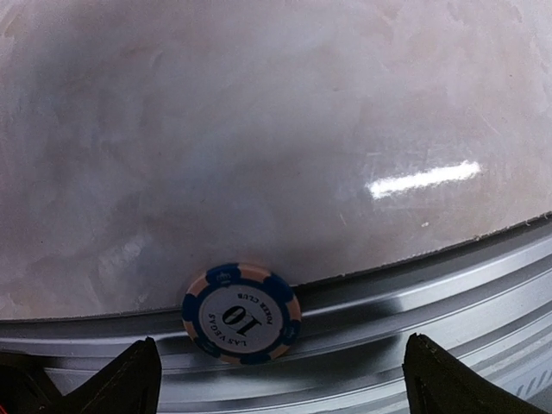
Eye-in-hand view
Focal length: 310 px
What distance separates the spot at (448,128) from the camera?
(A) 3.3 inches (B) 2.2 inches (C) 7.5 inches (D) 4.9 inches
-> A
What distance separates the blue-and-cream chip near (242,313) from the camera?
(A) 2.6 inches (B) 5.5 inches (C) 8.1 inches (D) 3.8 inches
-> D
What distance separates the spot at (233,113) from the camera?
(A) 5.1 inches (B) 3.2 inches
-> B
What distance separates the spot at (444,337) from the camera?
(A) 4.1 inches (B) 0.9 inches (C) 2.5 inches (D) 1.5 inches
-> A
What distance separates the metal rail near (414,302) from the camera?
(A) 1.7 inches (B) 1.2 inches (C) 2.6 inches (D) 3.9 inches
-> D
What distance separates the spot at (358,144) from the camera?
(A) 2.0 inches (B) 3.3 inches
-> B
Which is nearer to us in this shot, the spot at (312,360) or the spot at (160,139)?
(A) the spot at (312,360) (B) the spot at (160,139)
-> B
